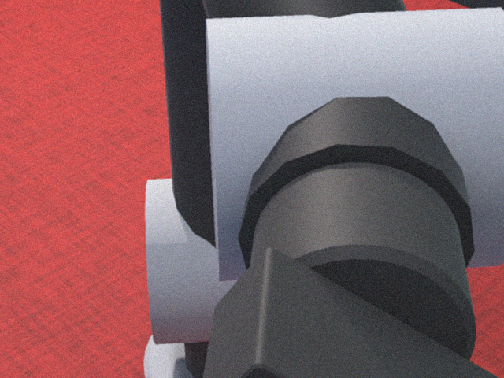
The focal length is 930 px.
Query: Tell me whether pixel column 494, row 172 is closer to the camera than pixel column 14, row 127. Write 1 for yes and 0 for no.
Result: 1
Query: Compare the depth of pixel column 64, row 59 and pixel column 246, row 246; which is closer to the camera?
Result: pixel column 246, row 246
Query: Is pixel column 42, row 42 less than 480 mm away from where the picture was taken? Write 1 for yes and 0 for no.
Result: 0
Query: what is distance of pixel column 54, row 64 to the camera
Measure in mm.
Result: 1090 mm
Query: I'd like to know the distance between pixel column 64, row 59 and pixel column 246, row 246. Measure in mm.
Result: 818 mm
